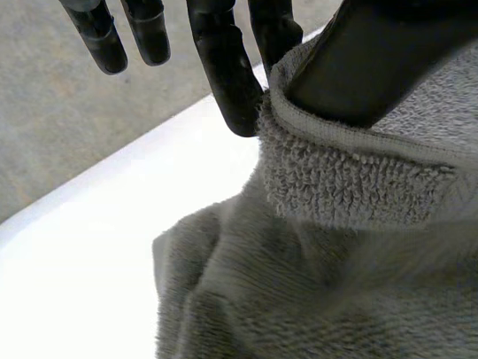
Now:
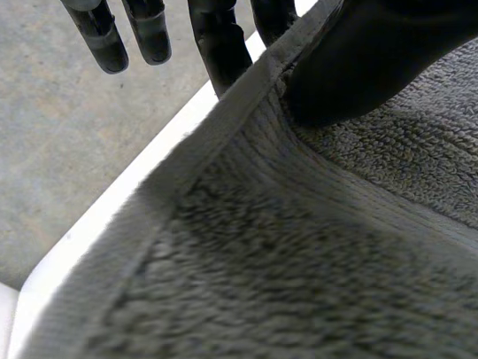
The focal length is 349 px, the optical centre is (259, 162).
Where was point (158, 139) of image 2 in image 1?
[146, 137]
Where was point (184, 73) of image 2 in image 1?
[187, 83]
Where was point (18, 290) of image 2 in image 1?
out of view
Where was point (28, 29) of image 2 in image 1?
[57, 15]
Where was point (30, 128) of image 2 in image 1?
[36, 99]
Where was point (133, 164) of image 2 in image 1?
[118, 152]
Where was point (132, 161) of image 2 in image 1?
[118, 150]
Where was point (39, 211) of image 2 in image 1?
[25, 172]
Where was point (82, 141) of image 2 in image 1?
[79, 121]
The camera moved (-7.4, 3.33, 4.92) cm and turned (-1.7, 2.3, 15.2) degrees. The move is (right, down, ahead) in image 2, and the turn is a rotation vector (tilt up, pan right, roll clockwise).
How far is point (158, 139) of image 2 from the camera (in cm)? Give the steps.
Same point in image 1: (146, 137)
Lens distortion: small
With the camera's turn undone = (146, 137) rotated by (1.7, -2.3, -15.2) degrees = (126, 159)
Disparity in x = 126 - 158 = -32 px
Pixels from centre = 126 - 259 = -133 px
Depth = (focal length * move right - pixels from centre * move ahead) / disparity = (349 * (-7.4) - (-133) * 4.92) / (-32) = (-2582.6 - (-654.36)) / (-32) = -1928.24 / (-32) = 60.3 cm
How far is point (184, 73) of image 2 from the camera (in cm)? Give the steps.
Same point in image 1: (187, 83)
Lens distortion: small
With the camera's turn undone = (187, 83) rotated by (1.7, -2.3, -15.2) degrees = (152, 95)
Disparity in x = 152 - 184 = -32 px
Pixels from centre = 152 - 259 = -107 px
Depth = (focal length * move right - pixels from centre * move ahead) / disparity = (349 * (-7.4) - (-107) * 4.92) / (-32) = (-2582.6 - (-526.44)) / (-32) = -2056.16 / (-32) = 64.3 cm
